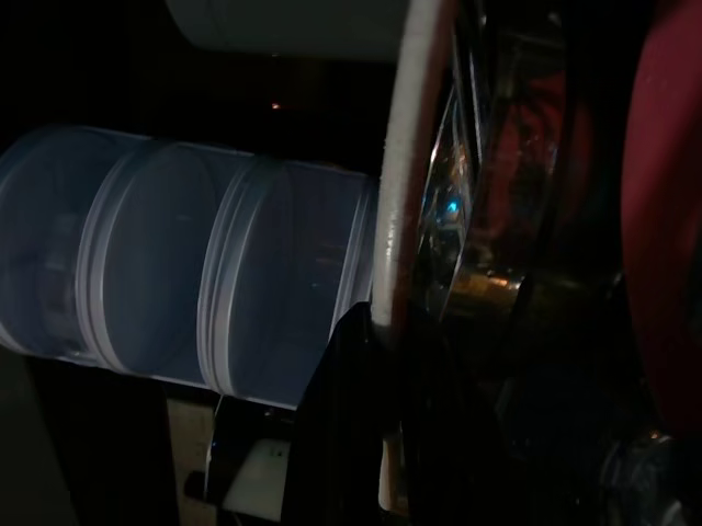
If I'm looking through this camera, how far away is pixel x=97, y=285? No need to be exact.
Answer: 36 cm
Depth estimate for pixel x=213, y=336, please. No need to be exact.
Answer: 36 cm
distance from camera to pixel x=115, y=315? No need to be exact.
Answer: 38 cm
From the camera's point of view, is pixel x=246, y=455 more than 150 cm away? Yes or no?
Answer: no
